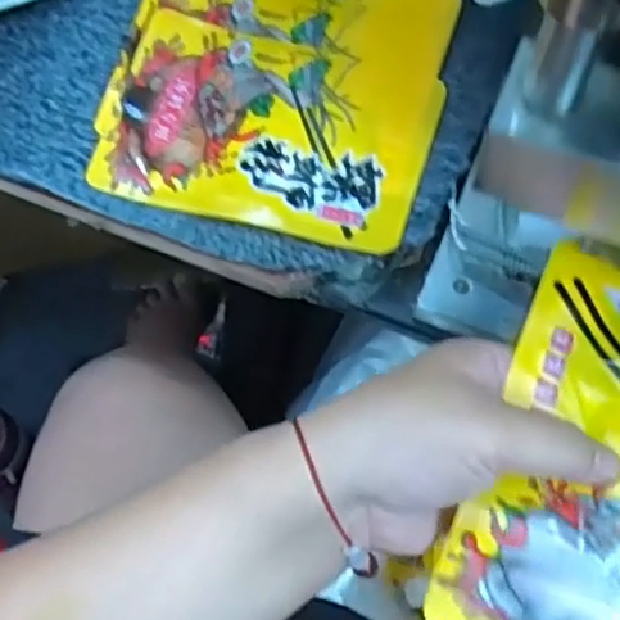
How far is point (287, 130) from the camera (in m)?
0.453
